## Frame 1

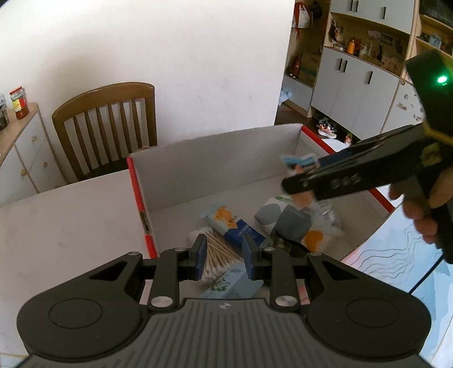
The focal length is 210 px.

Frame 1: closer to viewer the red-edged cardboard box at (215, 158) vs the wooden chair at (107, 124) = The red-edged cardboard box.
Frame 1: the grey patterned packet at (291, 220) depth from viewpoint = 27.5 centimeters.
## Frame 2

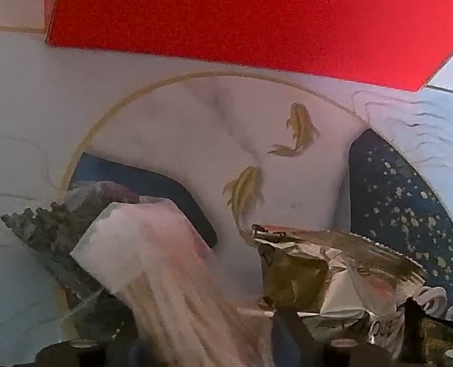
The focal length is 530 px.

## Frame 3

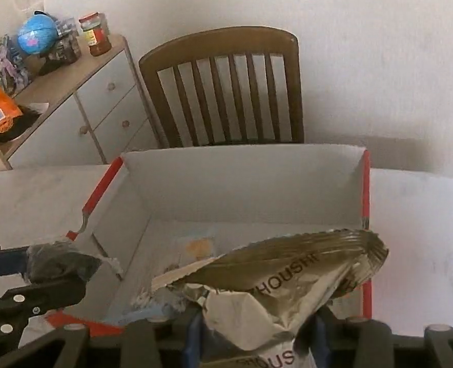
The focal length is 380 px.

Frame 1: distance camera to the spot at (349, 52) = 170.1 centimeters.
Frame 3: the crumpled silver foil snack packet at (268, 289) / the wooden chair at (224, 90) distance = 108.0 centimeters.
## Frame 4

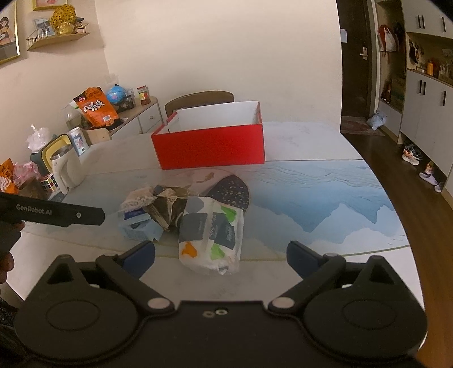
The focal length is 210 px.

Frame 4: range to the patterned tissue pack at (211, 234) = 29.5 centimeters.
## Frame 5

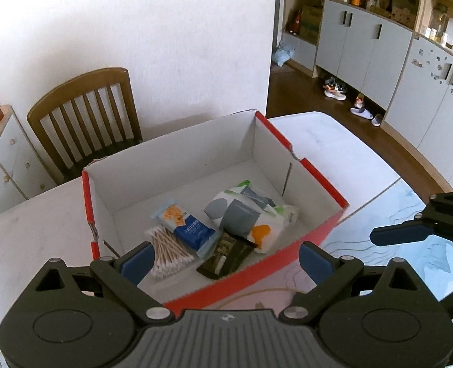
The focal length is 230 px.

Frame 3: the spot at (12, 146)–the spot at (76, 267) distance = 67.6 centimeters.
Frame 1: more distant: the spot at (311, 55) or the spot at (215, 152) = The spot at (311, 55).
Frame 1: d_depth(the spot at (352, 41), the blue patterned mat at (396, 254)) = 135.3 centimeters.
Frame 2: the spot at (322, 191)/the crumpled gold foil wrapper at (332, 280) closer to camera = The crumpled gold foil wrapper at (332, 280).
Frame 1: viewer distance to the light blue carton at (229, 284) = 21.2 centimeters.
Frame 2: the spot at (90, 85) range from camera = 26.4 centimeters.
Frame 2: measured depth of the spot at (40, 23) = 27.5 centimeters.
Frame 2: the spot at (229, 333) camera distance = 14.1 centimeters.
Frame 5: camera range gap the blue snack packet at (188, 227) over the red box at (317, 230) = 8.5 centimeters.
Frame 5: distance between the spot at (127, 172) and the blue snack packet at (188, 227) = 12.1 centimeters.
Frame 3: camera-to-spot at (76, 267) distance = 23.1 centimeters.
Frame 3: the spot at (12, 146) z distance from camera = 76.6 centimeters.
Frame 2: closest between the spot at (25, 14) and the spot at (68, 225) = The spot at (68, 225).
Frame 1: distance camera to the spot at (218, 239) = 27.1 centimeters.
